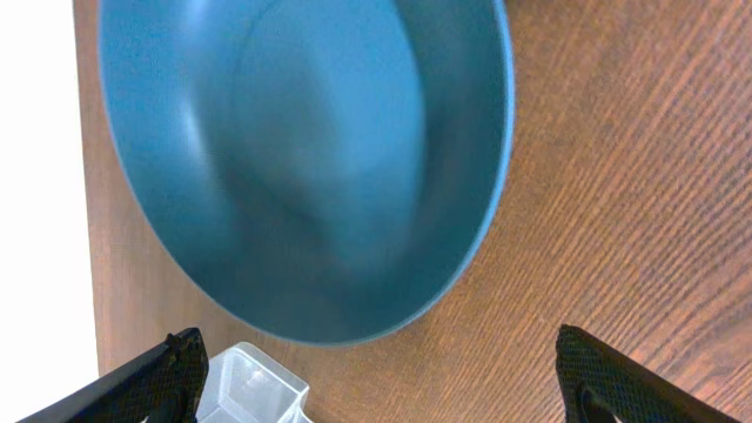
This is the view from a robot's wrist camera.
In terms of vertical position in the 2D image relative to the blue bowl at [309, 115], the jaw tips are further down.
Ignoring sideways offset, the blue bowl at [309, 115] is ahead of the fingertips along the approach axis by 4.9 inches.
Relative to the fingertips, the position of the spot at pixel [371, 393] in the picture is lower.
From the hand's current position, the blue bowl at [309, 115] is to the left.
